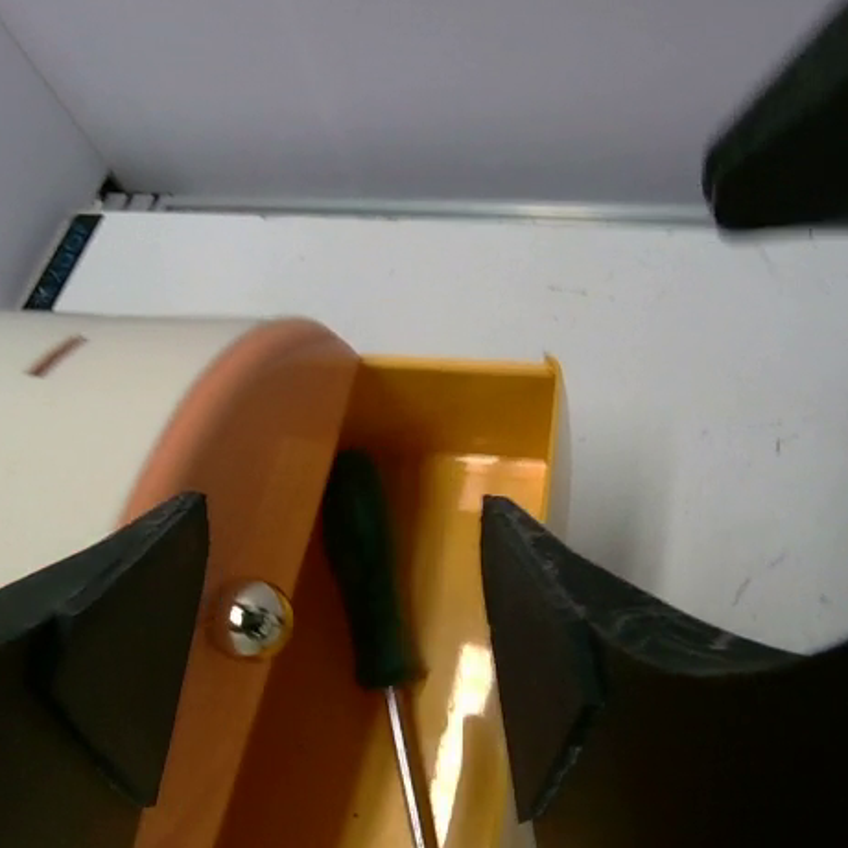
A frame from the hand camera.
The true width of the shiny round knob at (253, 614) is 0.8 inches.
The real-world distance between the shiny round knob at (253, 614) and the screwdriver at (358, 548) is approximately 3.9 inches.
The distance from the camera to the screwdriver at (358, 548) is 11.2 inches.
